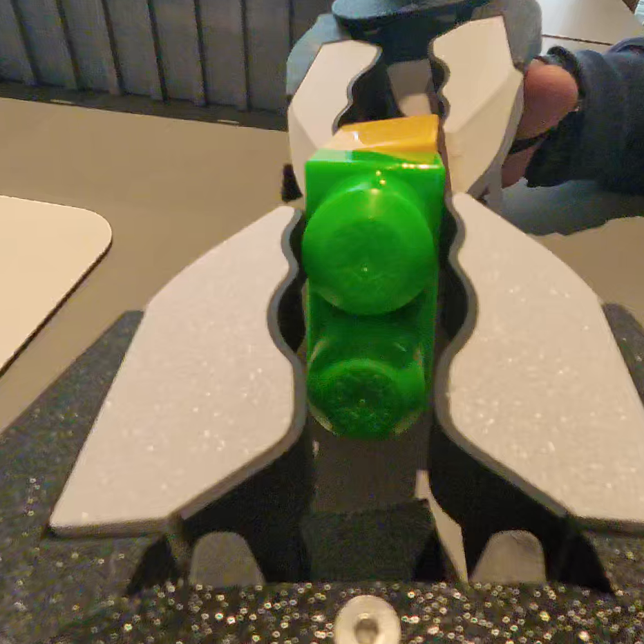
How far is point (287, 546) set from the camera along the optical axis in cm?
18.5

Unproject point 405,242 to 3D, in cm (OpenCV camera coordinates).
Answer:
(1.7, -1.7, 10.7)

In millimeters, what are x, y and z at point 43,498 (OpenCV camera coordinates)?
(-31, 19, 70)

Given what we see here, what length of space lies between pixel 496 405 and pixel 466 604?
0.03 m

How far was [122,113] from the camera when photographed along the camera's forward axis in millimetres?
397

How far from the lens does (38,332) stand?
249mm

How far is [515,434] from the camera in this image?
0.07 meters

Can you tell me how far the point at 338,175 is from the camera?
119 mm

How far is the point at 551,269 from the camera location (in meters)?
0.10

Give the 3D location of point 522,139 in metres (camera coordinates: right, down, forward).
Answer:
(0.103, -0.094, 0.262)

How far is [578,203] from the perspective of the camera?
334 millimetres

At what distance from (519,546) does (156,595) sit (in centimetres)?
3.6

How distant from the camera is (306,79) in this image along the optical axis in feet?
0.66

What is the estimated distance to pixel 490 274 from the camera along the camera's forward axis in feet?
0.32
